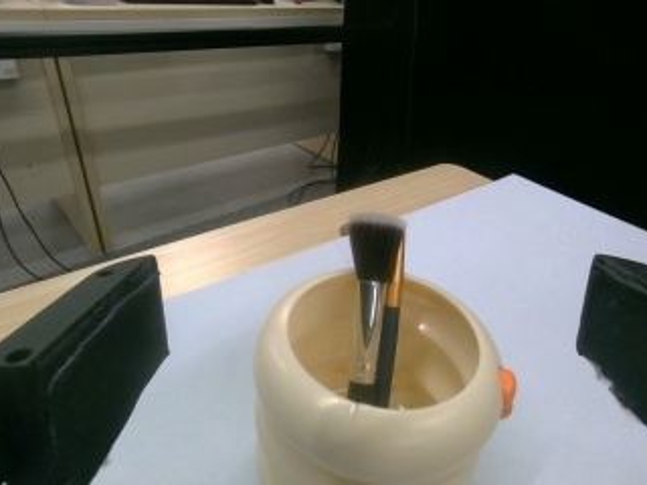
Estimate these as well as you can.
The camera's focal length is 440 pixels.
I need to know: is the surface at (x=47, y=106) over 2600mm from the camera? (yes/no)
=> No
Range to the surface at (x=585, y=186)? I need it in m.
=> Estimated at 0.995m.
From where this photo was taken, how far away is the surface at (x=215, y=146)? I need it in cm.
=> 156.5cm or so.
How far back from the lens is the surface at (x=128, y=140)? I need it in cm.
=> The camera is 134.9cm from the surface at (x=128, y=140).
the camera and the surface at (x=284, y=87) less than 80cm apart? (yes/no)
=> No
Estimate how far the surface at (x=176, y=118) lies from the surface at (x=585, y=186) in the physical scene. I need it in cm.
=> roughly 118.5cm
